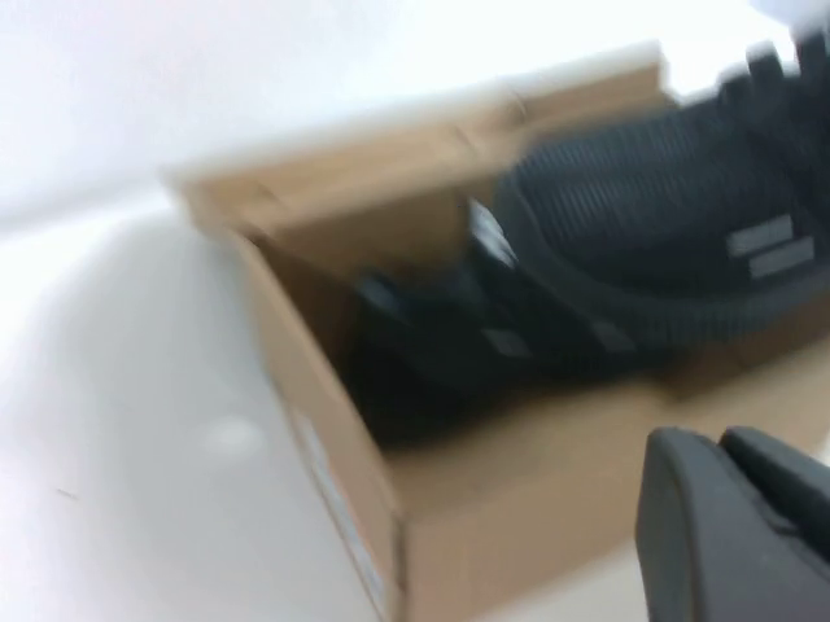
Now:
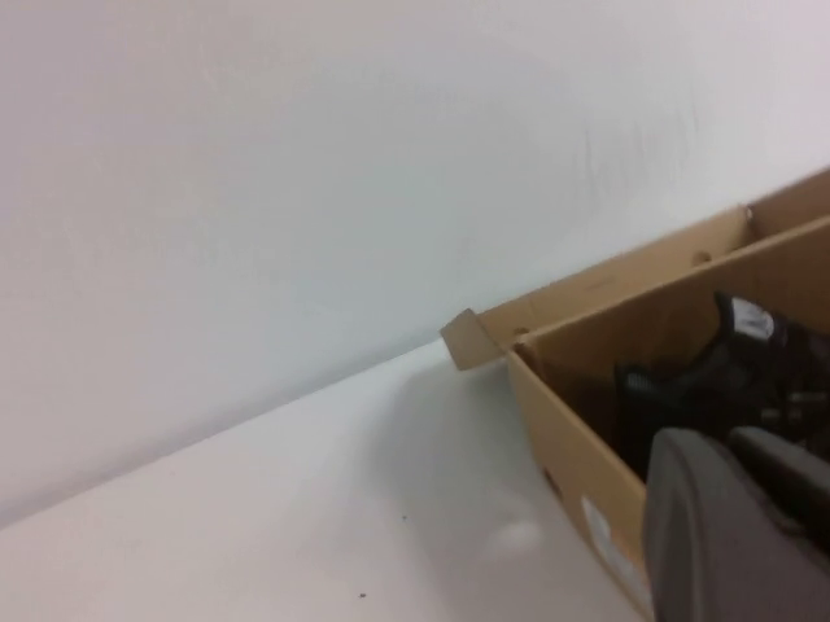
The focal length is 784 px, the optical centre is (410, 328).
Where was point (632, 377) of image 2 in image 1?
[375, 287]
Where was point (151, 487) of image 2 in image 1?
out of view
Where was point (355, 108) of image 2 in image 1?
out of view
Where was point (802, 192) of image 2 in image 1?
[560, 100]
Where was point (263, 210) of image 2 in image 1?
out of view
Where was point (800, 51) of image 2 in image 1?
out of view
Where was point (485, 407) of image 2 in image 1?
[214, 279]
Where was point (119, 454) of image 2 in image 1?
out of view
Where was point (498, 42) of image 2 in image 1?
out of view
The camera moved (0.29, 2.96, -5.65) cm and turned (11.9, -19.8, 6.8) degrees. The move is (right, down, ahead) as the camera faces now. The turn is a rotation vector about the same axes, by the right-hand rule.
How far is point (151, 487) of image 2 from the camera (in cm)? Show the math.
Match in image 1: out of view, so can't triangulate
Depth ≈ 73.2 cm
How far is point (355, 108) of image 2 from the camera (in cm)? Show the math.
Match in image 1: out of view, so can't triangulate
Depth ≈ 64.8 cm
